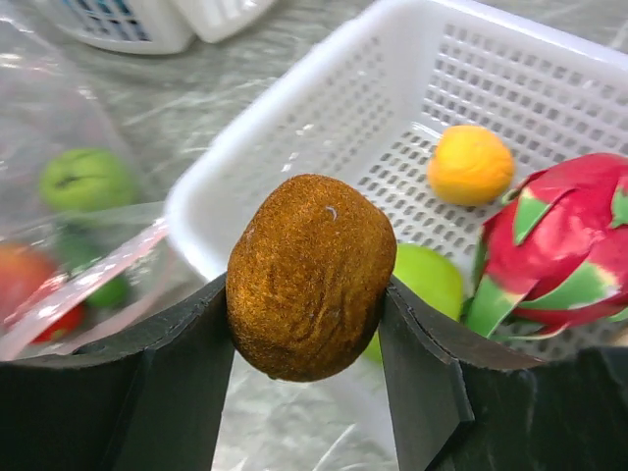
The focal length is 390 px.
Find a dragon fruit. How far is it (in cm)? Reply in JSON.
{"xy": [552, 254], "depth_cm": 20.7}
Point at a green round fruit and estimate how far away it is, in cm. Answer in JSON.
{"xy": [81, 181], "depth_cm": 31.8}
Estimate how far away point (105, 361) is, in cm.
6.0
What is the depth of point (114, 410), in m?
0.060
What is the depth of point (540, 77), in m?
0.264
